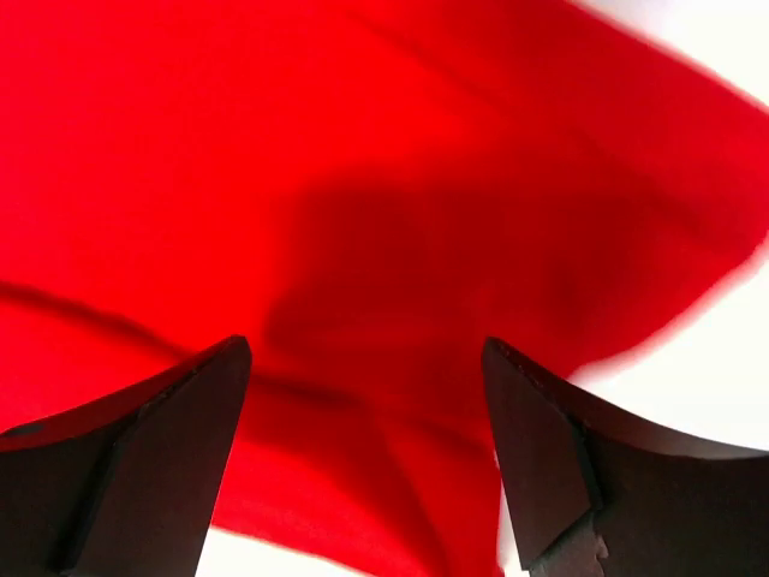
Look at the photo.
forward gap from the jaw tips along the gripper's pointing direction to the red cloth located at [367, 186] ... 30 millimeters
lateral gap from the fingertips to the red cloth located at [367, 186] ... right by 1 millimeter
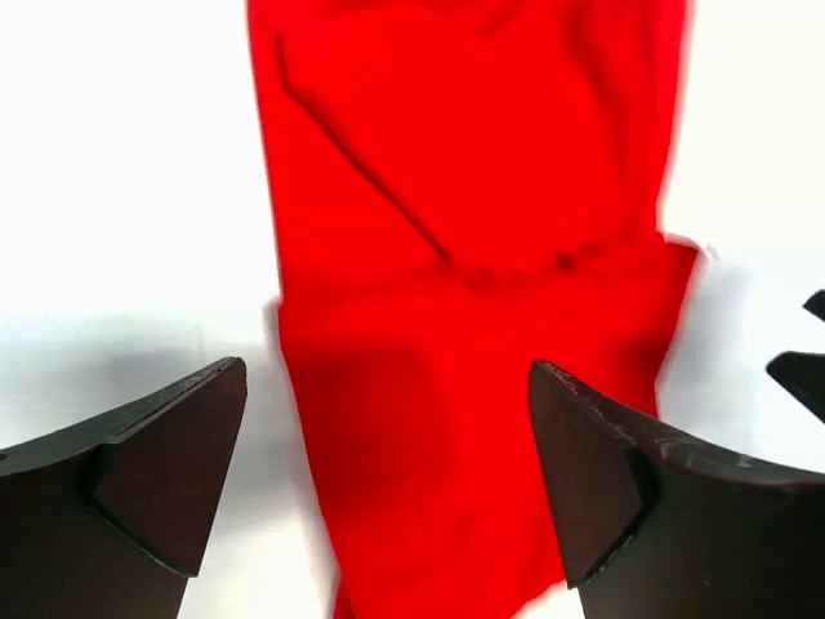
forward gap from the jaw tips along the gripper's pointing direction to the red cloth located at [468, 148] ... 154 millimeters
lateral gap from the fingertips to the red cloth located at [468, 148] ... right by 39 millimeters
